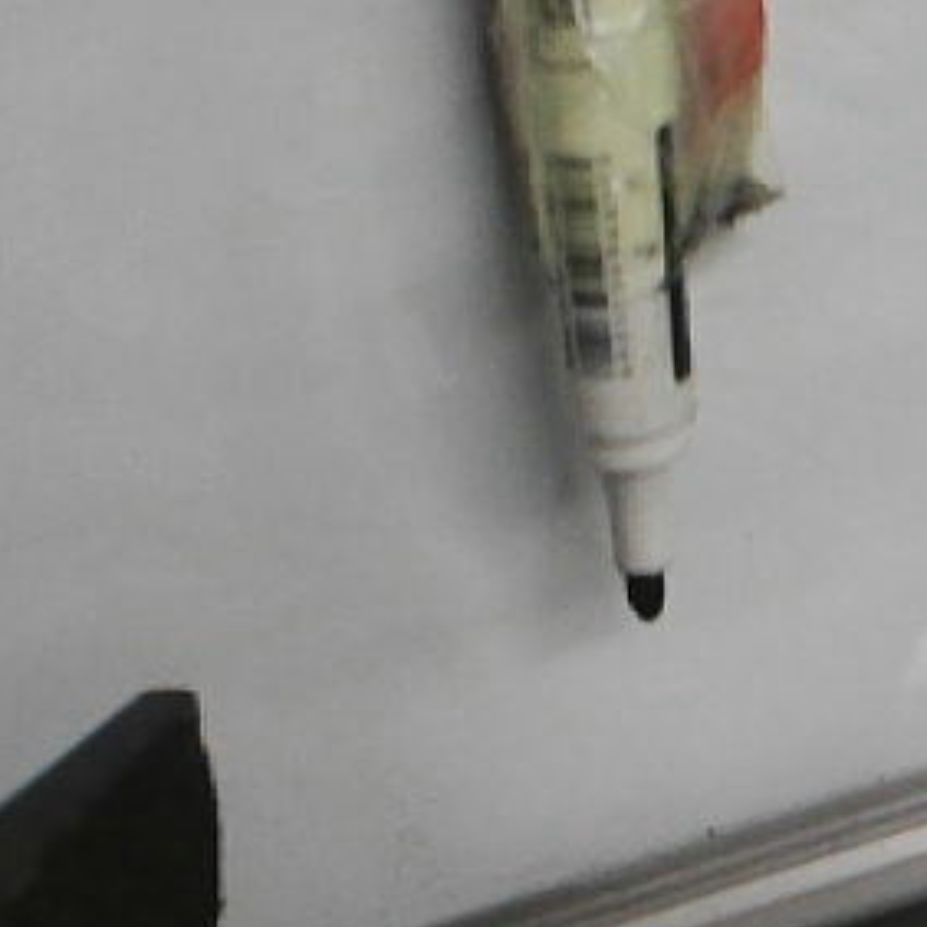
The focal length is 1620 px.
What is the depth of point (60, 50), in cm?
16.9
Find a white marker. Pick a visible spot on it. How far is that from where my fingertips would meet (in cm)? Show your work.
Where the fingertips would meet: pixel (696, 815), depth ≈ 11.6 cm
White marker: pixel (586, 41), depth ≈ 16.1 cm
Ahead = object depth − fingertip depth = 16.1 − 11.6 = 4.5 cm
Right of the fingertips ≈ -1.1 cm
Down from the fingertips ≈ -6.4 cm
Straight-line distance = √(ahead² + right² + down²) = √(4.5² + (-1.1)² + (-6.4)²) = 7.9 cm
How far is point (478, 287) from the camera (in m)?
0.19
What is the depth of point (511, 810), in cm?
22.5
